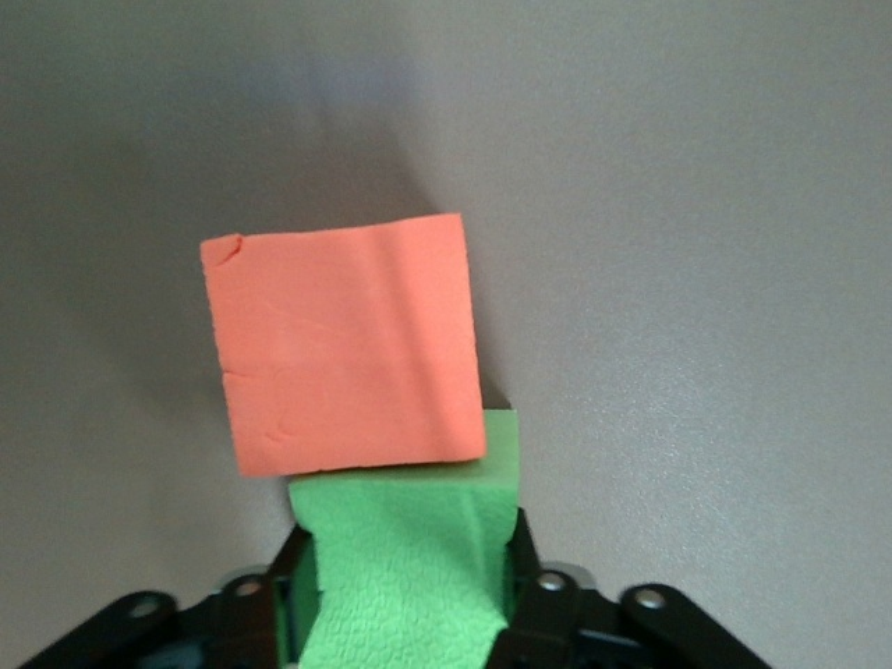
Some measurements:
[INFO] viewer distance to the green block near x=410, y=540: 5 inches
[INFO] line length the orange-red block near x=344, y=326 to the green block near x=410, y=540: 2 inches
